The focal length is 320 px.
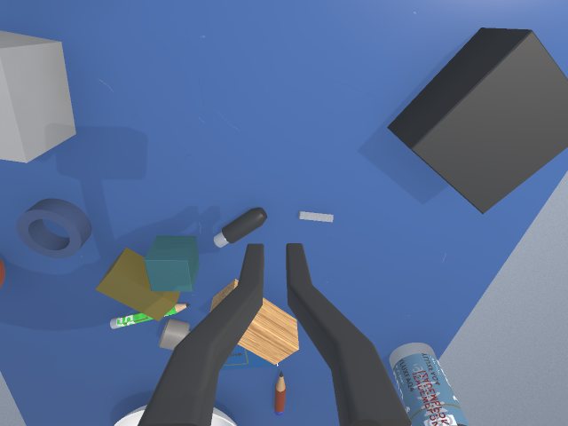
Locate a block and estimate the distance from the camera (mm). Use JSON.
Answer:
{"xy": [172, 264], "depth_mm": 267}

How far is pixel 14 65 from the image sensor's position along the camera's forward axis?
0.175 meters

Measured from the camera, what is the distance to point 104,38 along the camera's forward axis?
0.211m

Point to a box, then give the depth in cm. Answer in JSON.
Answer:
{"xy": [490, 115], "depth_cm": 19.6}

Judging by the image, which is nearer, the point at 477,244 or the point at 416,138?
the point at 416,138

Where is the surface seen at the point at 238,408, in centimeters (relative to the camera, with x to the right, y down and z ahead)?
(-6.5, 27.9, 45.4)

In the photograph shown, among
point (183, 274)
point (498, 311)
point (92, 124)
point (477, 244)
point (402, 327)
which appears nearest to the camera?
point (92, 124)

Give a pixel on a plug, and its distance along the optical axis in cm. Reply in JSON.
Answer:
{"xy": [240, 226], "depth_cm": 27.3}

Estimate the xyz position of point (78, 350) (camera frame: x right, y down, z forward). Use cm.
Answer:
(-24.2, 16.2, 37.5)

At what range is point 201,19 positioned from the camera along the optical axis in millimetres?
208

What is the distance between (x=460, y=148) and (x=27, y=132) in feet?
0.883

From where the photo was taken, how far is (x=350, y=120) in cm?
24.5

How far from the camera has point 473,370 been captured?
1.900 m

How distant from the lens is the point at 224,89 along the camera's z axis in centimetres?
23.0

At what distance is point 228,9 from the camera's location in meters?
0.205

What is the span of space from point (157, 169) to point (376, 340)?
1.028ft

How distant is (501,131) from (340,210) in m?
0.132

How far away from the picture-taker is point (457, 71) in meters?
0.210

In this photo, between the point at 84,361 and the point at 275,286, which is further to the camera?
the point at 84,361

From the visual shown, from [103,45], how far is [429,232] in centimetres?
30.5
